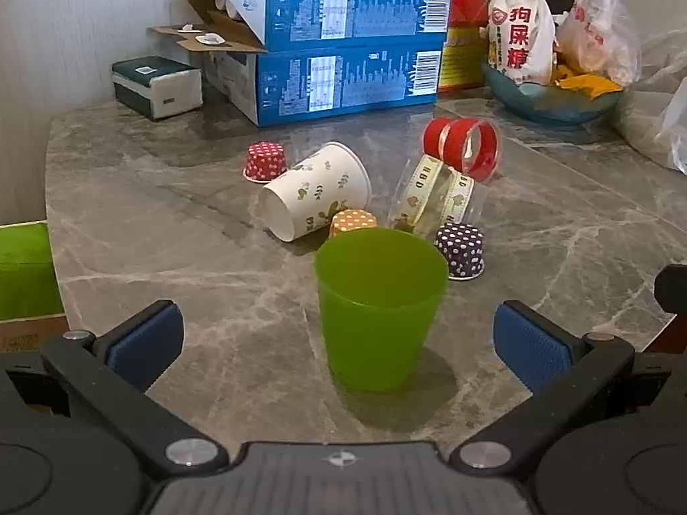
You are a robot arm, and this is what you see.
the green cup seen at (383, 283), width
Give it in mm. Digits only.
64
